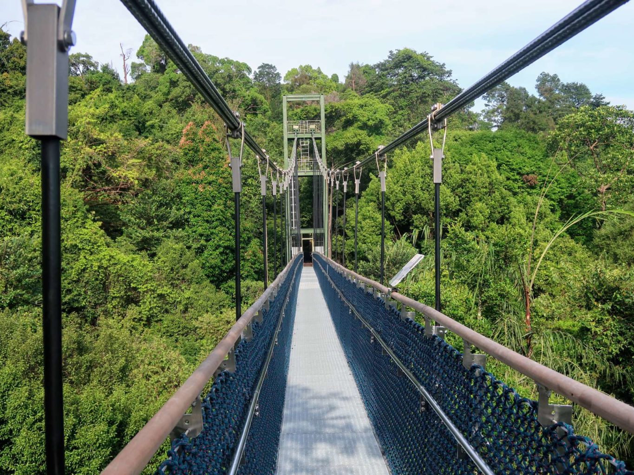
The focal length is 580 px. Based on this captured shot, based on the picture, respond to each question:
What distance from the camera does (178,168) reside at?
2501cm

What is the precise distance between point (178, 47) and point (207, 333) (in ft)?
56.2

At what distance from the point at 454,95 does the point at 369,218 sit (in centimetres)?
1382

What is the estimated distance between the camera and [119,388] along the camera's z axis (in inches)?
472

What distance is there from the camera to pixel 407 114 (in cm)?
3429

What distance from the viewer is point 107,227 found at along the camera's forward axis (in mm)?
22486

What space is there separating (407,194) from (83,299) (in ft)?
42.1

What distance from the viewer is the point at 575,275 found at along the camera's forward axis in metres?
9.85

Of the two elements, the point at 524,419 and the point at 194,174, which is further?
the point at 194,174

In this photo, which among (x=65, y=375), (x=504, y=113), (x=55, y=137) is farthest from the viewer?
(x=504, y=113)

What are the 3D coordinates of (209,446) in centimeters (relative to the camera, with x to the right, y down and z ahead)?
(-23, 46, 127)

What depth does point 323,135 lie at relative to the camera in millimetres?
25670

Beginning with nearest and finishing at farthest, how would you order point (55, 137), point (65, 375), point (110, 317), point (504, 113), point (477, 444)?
1. point (55, 137)
2. point (477, 444)
3. point (65, 375)
4. point (110, 317)
5. point (504, 113)

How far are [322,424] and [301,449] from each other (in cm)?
37

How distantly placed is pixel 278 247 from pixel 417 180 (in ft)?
28.6

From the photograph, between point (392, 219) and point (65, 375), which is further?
point (392, 219)

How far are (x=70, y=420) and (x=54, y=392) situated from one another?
9369 mm

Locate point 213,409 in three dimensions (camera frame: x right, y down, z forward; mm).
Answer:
(-243, 404, 1367)

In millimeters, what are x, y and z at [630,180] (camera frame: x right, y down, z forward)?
(10832, -1963, 19831)

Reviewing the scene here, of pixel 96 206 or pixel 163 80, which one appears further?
pixel 163 80

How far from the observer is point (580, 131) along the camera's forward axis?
21644 millimetres

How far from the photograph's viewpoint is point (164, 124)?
28.9 meters

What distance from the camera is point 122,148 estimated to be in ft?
68.2
